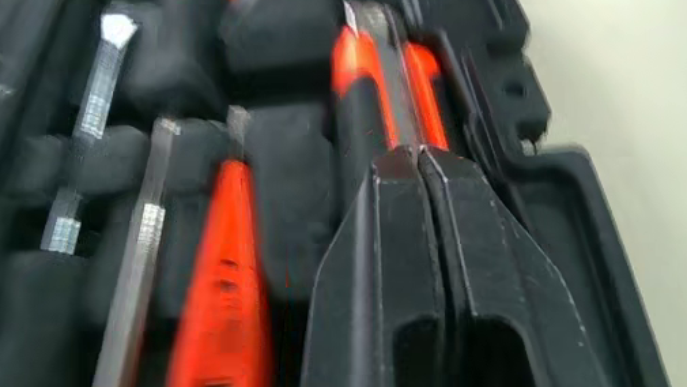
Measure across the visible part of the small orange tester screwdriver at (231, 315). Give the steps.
Real span ~ 1.7 cm
Opposite edges: (185, 309), (270, 321)
Apparent span = sqrt((270 - 185)**2 + (321 - 309)**2) = 86 px
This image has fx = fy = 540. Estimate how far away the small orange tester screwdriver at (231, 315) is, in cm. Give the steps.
Distance from the camera = focal length * real span / apparent span = 540 * 1.7 / 86 = 10.7 cm
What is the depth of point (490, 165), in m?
0.114
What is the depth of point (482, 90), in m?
0.124
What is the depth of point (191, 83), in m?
0.145
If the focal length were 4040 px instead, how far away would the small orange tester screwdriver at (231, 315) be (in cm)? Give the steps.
Distance from the camera = focal length * real span / apparent span = 4040 * 1.7 / 86 = 79.9 cm
